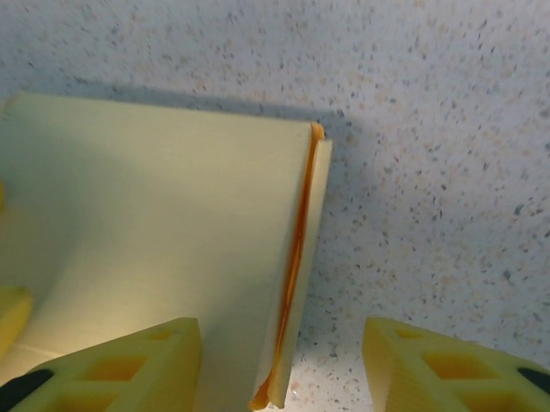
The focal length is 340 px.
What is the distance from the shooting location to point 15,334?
3.68 inches

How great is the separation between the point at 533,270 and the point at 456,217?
0.04 m

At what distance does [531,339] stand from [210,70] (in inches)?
8.27

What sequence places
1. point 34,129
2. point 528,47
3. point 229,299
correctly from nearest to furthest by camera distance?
point 229,299 < point 34,129 < point 528,47

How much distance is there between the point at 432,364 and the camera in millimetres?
71

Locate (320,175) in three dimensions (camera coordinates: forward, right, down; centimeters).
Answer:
(13.2, 1.7, -1.3)

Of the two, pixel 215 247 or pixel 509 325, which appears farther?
pixel 509 325

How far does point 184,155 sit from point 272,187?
38 mm

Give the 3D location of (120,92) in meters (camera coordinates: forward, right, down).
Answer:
(0.201, -0.093, -0.071)

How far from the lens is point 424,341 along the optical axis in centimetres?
7.4

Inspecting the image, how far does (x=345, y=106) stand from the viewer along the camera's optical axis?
18.1 centimetres

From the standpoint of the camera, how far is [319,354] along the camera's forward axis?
155 millimetres

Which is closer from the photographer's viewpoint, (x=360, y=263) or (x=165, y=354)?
(x=165, y=354)

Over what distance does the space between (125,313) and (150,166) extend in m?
0.06

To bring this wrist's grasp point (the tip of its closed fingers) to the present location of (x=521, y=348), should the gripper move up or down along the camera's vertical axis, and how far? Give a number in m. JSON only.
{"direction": "down", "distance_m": 0.026}

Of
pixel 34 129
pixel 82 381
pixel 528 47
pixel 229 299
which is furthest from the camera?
pixel 528 47

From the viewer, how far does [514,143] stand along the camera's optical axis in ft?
0.54

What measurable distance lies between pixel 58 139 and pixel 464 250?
18.8 centimetres

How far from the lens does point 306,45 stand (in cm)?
19.2

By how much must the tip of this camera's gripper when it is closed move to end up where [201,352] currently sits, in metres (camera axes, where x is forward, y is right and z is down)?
(0.003, -0.023, 0.006)

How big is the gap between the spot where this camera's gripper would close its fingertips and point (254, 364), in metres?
0.01

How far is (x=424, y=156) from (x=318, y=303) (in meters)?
0.09

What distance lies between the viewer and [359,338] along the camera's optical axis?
155 mm

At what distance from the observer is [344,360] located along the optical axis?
0.503 ft

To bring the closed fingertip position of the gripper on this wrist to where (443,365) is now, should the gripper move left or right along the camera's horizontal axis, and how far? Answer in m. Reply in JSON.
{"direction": "right", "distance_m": 0.034}

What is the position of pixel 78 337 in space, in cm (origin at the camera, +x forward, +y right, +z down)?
(10.4, -6.1, 4.0)
